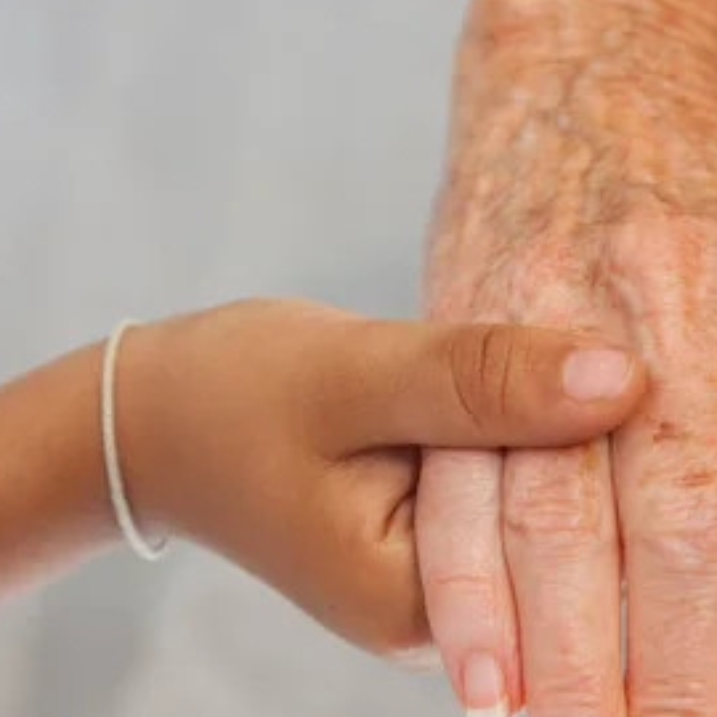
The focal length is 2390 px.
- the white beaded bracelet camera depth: 0.487 m.
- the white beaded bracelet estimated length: 0.049 m.
